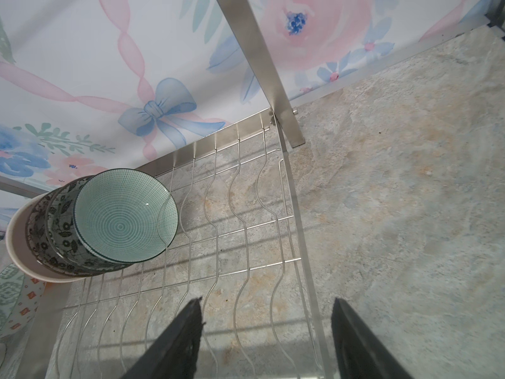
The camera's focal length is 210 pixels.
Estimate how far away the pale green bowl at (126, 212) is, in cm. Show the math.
Real size ≈ 11.1 cm
Edges: (121, 262), (129, 169)
Size in pixels = √((129 - 121)² + (262 - 169)²) = 93 px
Depth = focal length · real size / size in pixels = 210 · 11.1 / 93 = 25.1 cm
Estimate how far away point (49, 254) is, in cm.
23.8
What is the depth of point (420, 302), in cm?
18.5
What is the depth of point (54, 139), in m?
0.381
